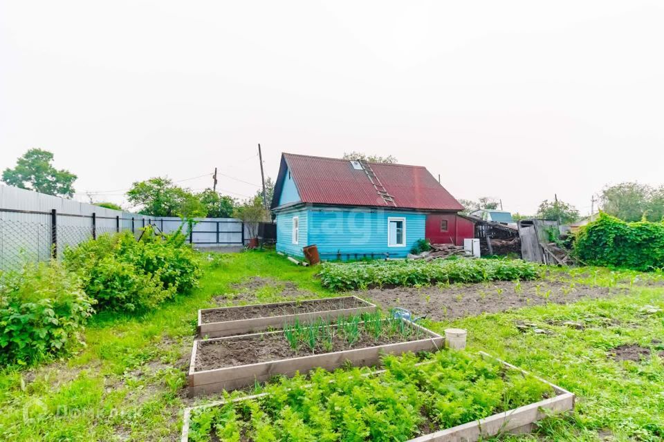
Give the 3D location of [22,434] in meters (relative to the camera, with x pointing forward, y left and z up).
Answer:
(2.17, 2.27, -1.57)

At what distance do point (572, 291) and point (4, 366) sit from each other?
411 inches

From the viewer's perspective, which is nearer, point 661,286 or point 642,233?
point 661,286

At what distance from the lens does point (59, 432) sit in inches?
86.6

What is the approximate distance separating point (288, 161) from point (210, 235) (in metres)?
8.82

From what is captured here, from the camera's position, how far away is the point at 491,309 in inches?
231

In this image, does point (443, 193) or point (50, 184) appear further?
point (50, 184)

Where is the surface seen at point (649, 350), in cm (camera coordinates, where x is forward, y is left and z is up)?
(378, -404, -165)

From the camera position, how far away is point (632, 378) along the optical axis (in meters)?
3.08

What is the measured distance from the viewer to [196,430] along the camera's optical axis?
207cm

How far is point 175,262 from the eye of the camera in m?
6.58

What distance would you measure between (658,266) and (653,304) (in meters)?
7.55

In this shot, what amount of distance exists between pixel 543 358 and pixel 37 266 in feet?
23.5

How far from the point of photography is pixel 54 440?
2.14m

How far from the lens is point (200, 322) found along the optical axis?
4.53 metres

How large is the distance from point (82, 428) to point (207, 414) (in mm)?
1054

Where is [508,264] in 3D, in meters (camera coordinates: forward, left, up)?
(9.74, -5.79, -1.44)

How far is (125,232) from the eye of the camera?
723cm

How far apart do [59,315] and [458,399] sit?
4604 mm

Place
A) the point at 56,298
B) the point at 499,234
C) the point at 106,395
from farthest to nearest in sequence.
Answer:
1. the point at 499,234
2. the point at 56,298
3. the point at 106,395

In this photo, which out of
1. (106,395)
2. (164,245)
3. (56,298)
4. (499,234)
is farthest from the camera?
(499,234)

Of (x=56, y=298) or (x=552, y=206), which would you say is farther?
(x=552, y=206)

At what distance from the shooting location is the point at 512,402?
97.0 inches
